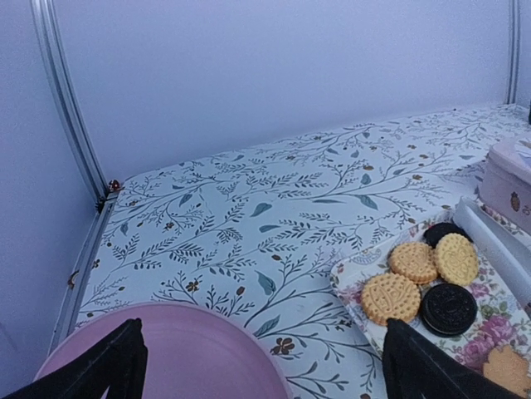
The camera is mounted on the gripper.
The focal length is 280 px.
Which horizontal and vertical shift centers the end effector on the pink plate located at (x=166, y=354)?
Options: left by 7.4 cm, down by 9.9 cm | right by 7.4 cm, down by 9.9 cm | right by 7.4 cm, up by 9.9 cm | left by 7.4 cm, up by 9.9 cm
left by 7.4 cm, down by 9.9 cm
Would the pink plate located at (x=166, y=354) remain out ahead of the end effector after it moves 4 cm forward?
Options: Yes | No
Yes
